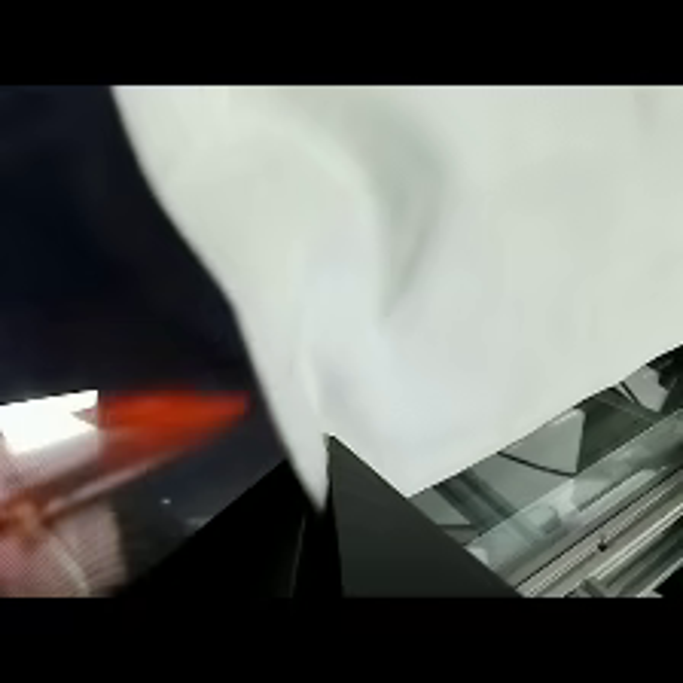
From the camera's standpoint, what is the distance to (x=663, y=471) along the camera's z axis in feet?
1.537

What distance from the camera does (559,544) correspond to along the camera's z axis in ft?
1.396

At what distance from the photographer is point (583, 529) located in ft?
1.435

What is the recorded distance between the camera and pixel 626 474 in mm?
427

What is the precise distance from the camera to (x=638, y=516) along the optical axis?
48.2 centimetres

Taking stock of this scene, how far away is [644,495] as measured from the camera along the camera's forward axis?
0.479 m

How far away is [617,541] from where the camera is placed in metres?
0.464

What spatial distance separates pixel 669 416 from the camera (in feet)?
1.341

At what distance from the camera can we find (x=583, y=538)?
445 millimetres
